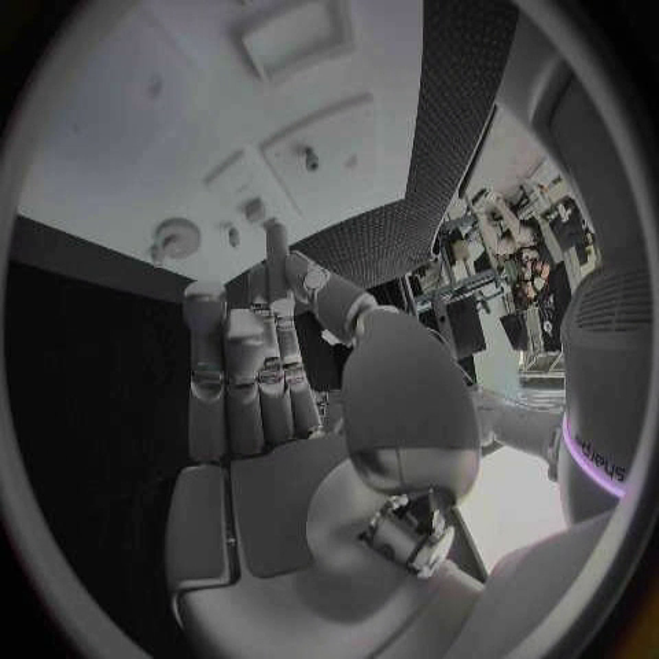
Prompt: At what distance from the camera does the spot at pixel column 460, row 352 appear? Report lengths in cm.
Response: 97.2 centimetres.

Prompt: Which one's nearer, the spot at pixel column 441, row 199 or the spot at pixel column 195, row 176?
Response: The spot at pixel column 195, row 176.

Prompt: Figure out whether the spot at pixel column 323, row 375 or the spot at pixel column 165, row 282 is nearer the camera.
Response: The spot at pixel column 165, row 282.

